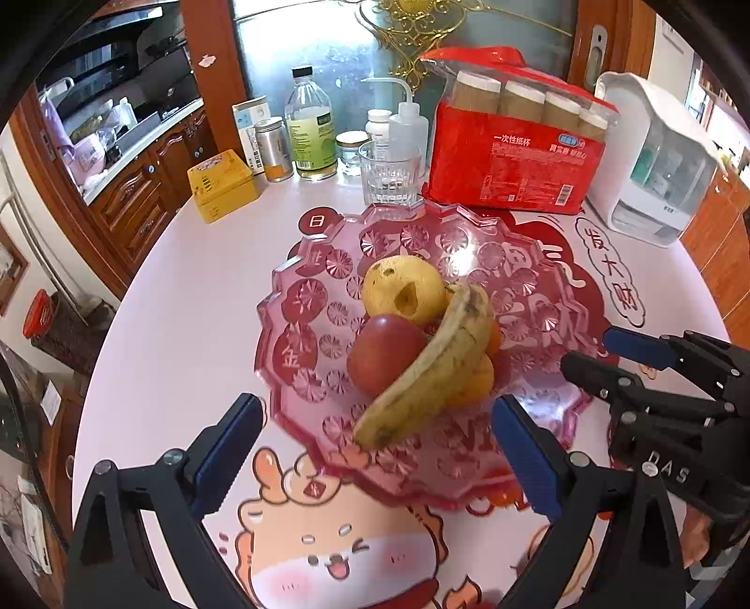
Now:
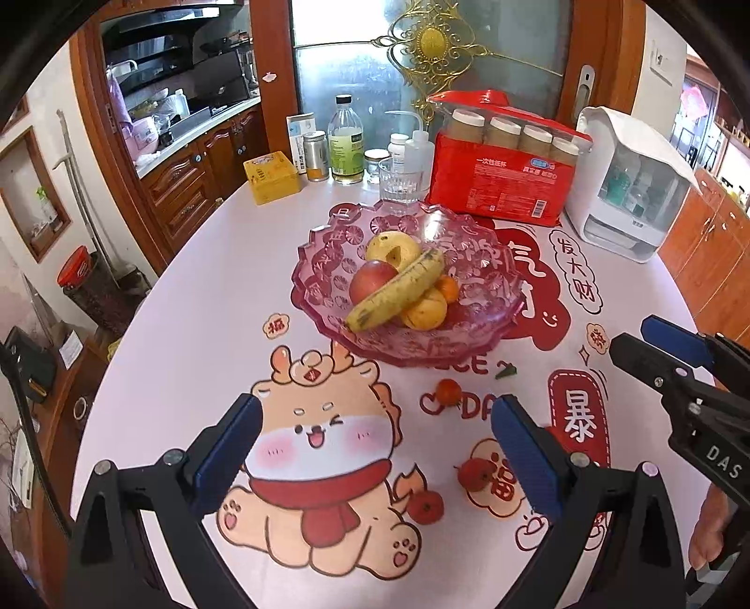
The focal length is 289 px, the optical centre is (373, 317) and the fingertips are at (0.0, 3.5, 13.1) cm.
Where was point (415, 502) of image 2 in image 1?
out of view
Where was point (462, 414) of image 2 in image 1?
[518, 506]
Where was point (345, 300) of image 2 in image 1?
[343, 376]
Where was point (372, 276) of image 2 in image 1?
[383, 347]
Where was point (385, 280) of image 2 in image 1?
[406, 355]
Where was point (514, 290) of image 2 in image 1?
[583, 337]
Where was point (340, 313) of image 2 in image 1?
[338, 404]
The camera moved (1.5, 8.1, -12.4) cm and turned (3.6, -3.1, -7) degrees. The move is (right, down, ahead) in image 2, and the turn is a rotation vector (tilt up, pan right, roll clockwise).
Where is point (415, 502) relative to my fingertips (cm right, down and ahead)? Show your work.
Same point in image 1: out of view, so can't triangulate
Depth ≈ 22.1 cm
Right of the camera ≈ 3.8 cm
Down from the camera ≈ 16.8 cm
From the fingertips = (right, down, depth) − fingertips = (3.8, 16.8, 22.1) − (0.0, 3.5, 13.1) = (3.8, 13.3, 9.0) cm
If I closed now, would that point be between the fingertips? no
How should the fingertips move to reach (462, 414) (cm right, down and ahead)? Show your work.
Same point in image 1: (518, 506)
Lens distortion: too large to triangulate
Depth ≈ 29.1 cm
Right of the camera ≈ 9.8 cm
Down from the camera ≈ 10.5 cm
From the fingertips = (right, down, depth) − fingertips = (9.8, 10.5, 29.1) − (0.0, 3.5, 13.1) = (9.8, 7.0, 16.0) cm
If I closed now, would that point be between the fingertips? no
